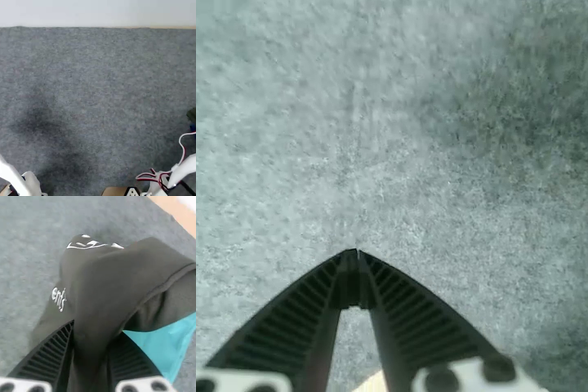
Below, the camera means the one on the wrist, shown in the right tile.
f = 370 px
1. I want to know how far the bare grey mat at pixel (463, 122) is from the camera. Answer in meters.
Around 0.20 meters.
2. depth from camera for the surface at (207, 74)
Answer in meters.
0.21 meters or so.
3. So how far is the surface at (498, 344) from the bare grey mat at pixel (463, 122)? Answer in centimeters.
Estimated: 13 centimeters.
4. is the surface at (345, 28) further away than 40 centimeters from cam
No
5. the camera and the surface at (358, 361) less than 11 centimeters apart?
No
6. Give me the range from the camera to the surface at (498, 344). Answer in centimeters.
22 centimeters, roughly.
